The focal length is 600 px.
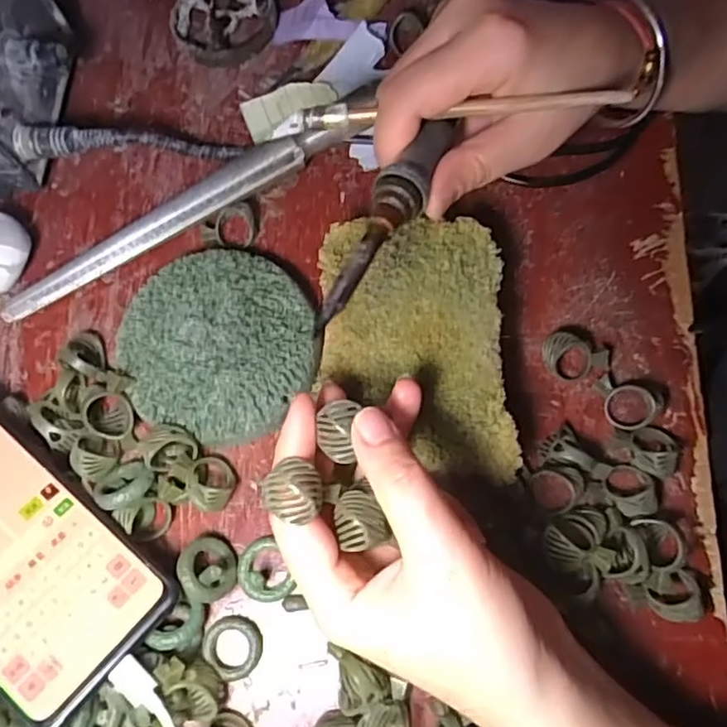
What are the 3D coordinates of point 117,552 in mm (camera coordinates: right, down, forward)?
(-112, 86, 273)

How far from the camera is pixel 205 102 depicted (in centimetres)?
38.9

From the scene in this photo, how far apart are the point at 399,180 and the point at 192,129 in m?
0.206

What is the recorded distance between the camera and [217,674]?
0.902ft

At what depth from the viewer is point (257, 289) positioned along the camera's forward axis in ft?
1.050

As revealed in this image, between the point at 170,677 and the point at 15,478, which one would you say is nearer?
the point at 170,677

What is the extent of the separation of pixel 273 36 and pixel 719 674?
442 millimetres

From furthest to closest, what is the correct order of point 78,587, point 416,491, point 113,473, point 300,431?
point 113,473
point 78,587
point 300,431
point 416,491

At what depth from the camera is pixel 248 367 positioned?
30.6 cm

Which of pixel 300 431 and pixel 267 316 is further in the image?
pixel 267 316

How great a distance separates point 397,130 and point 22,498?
0.777ft

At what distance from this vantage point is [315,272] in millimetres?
350

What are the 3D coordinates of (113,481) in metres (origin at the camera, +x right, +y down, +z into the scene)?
(-0.125, 0.059, 0.300)

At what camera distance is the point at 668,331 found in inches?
13.12

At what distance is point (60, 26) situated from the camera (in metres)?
0.375

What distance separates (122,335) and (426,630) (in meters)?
0.211

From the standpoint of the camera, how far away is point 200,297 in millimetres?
320

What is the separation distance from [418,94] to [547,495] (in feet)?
0.657

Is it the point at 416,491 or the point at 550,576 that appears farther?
the point at 550,576

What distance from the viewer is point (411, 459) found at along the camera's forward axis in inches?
8.51

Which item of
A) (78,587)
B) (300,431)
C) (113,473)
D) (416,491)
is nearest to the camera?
(416,491)

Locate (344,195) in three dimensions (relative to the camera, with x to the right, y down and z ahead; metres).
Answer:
(-0.012, -0.102, 0.365)

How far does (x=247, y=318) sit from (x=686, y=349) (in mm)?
238
